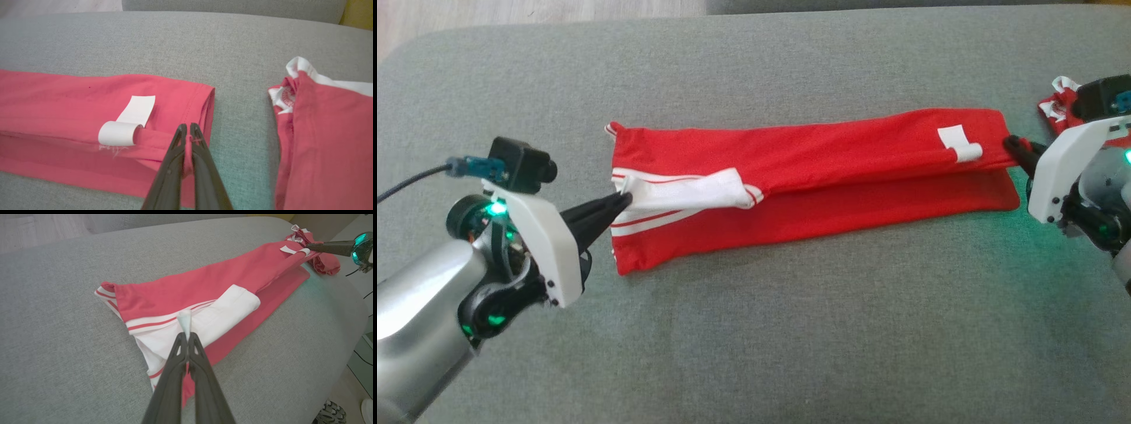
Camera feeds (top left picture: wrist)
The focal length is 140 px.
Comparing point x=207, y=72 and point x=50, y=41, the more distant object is point x=50, y=41.
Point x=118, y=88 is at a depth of 16.0 cm.
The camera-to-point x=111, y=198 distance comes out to 14.1 cm.
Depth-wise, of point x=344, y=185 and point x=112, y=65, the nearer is point x=344, y=185.
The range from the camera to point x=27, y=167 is 15.5 cm.
